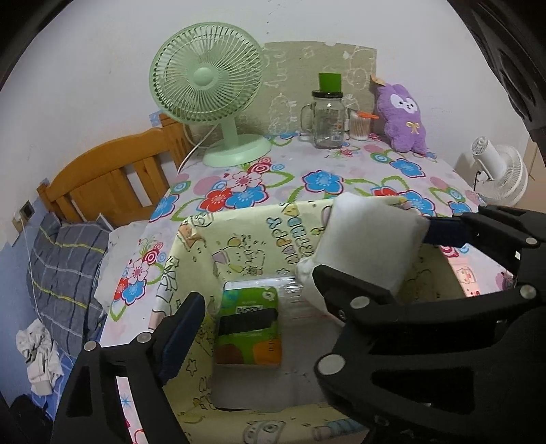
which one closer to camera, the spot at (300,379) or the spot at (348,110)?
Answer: the spot at (300,379)
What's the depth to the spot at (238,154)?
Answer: about 0.438 m
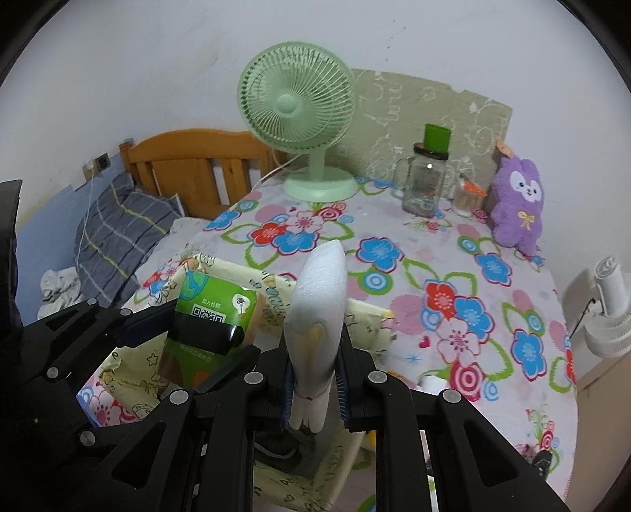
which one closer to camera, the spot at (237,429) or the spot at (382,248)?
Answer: the spot at (237,429)
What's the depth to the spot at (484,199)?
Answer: about 0.478 m
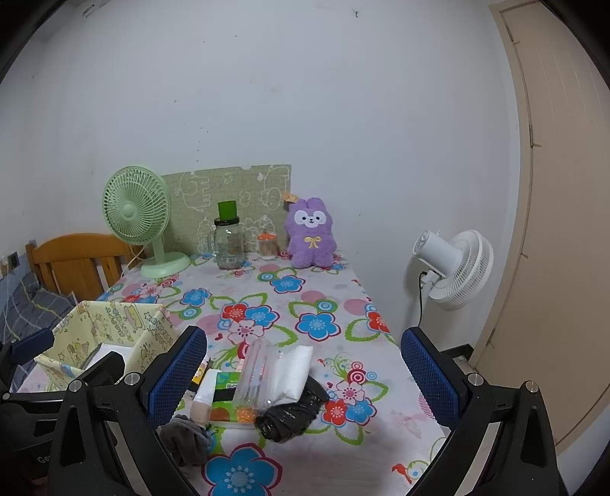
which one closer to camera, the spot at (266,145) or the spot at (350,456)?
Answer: the spot at (350,456)
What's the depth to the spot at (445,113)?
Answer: about 0.630 m
